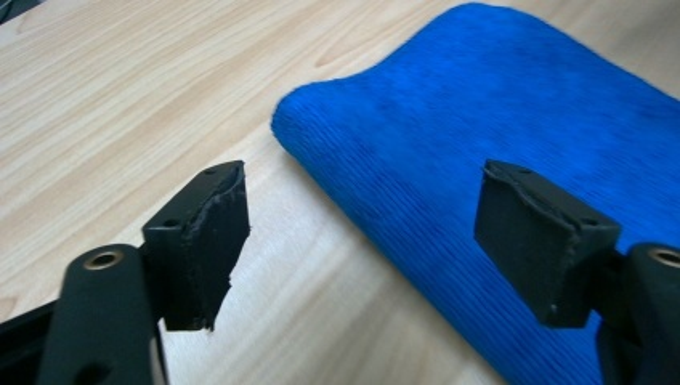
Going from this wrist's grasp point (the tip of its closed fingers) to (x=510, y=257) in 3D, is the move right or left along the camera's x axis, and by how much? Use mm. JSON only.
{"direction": "right", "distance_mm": 29}

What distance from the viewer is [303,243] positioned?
14.6 cm

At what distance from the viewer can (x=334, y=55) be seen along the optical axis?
0.193m

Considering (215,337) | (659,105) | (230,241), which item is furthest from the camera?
(659,105)

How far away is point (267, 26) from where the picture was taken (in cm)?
20.8

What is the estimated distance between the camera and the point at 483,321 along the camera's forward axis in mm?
116

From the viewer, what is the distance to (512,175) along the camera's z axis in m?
0.078

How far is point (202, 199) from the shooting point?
81mm

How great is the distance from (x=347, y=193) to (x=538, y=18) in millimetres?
151

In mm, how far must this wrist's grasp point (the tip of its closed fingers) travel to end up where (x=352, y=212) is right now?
27

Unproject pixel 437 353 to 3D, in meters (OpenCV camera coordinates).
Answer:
(0.035, 0.058, 0.124)

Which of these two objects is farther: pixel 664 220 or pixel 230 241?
pixel 664 220

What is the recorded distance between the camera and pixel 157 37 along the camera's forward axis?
21.0 cm

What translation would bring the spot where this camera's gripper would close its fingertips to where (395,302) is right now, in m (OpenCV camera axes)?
(0.011, 0.040, 0.022)

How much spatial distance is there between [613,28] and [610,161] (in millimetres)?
91

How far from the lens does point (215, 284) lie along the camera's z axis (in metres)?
0.083

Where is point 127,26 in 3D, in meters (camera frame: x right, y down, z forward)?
(-0.134, -0.105, 0.217)

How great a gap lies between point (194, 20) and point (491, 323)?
0.751ft

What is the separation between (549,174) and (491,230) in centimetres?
8.3

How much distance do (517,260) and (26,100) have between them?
0.255 meters

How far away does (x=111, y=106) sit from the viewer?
0.616 feet

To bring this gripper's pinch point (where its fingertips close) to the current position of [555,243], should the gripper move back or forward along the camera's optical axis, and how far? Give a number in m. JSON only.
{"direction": "back", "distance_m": 0.045}

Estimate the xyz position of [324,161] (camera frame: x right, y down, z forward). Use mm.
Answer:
(-6, -13, 139)

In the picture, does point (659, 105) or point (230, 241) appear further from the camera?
point (659, 105)

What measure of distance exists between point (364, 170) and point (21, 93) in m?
0.206

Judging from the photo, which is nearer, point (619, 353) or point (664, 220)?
point (619, 353)

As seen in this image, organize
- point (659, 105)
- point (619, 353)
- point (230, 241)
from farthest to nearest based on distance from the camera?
point (659, 105) → point (230, 241) → point (619, 353)
